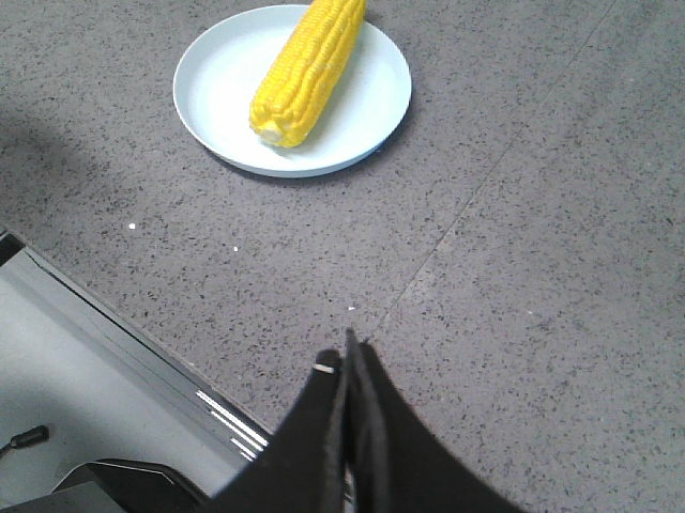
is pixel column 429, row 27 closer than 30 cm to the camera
No
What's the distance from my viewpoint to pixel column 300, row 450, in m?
About 0.075 m
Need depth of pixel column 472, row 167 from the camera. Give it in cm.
About 39.3 cm
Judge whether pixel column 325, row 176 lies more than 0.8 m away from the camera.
No
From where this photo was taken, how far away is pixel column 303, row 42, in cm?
About 38.1 cm
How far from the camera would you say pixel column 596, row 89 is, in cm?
About 43.9 cm
